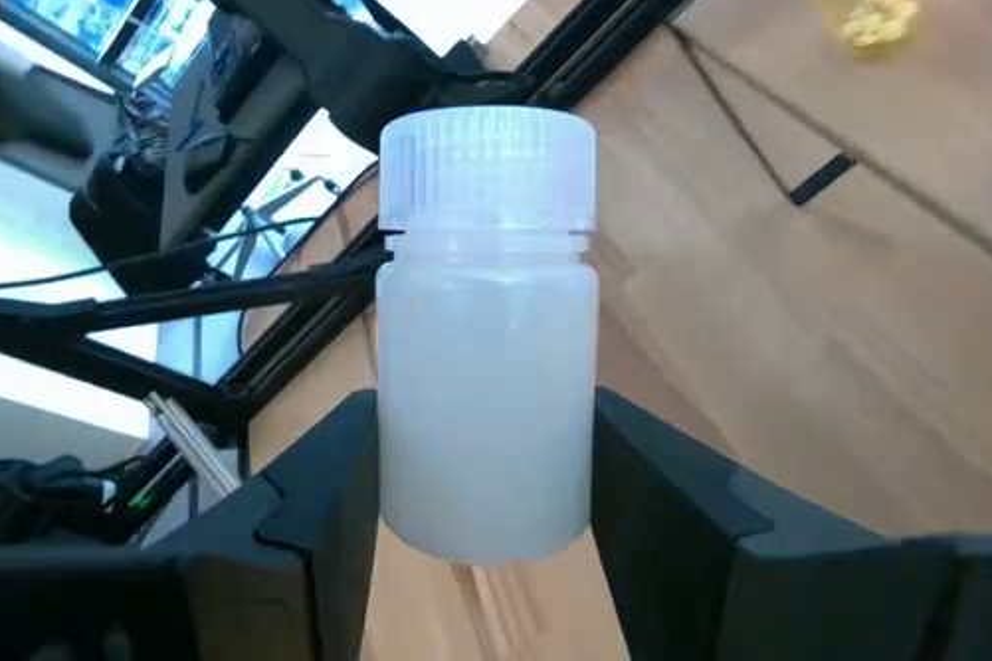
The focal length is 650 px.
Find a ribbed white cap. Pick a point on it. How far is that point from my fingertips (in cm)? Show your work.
Where the fingertips would meet: pixel (485, 413), depth ≈ 10.9 cm
Ribbed white cap: pixel (488, 171), depth ≈ 8.7 cm
Ahead = object depth − fingertip depth = 8.7 − 10.9 = -2.2 cm
Right of the fingertips ≈ -0.2 cm
Down from the fingertips ≈ -3.6 cm
Distance = √(ahead² + right² + down²) = √((-2.2)² + (-0.2)² + (-3.6)²) = 4.2 cm
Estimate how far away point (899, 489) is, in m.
0.268
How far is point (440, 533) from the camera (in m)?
0.092
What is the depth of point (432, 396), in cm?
9.0
